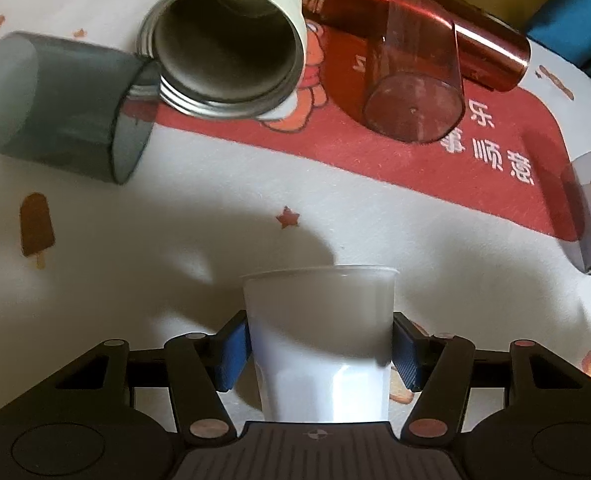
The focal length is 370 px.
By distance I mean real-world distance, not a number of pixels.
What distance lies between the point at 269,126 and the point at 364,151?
0.202ft

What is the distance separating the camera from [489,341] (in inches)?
7.75

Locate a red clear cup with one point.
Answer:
[413,91]

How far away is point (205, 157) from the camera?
201mm

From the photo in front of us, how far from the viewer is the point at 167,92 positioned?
7.69 inches

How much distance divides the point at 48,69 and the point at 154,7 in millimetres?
59

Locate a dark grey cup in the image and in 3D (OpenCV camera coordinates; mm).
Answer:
(58,101), at (-105, -59, 130)

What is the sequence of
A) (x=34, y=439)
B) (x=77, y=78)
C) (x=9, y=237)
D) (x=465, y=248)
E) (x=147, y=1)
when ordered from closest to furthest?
(x=34, y=439)
(x=77, y=78)
(x=9, y=237)
(x=465, y=248)
(x=147, y=1)

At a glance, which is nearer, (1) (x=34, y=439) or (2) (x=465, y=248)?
(1) (x=34, y=439)

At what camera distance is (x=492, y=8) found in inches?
17.01

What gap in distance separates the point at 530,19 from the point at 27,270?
0.626m

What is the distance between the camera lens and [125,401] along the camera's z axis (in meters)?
0.070

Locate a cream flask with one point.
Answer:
(232, 41)

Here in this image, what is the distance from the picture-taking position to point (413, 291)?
0.199 m

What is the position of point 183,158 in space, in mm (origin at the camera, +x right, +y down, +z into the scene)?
(-63, -45, 198)

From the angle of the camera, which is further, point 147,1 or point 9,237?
point 147,1

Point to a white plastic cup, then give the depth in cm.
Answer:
(321,344), 12.1 cm

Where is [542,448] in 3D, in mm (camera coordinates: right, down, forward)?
(42, 37, 46)

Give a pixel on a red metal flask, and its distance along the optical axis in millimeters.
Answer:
(489, 52), 250 millimeters

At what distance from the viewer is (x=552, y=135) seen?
0.297m

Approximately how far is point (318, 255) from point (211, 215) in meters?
0.059

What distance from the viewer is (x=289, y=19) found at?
0.488 ft
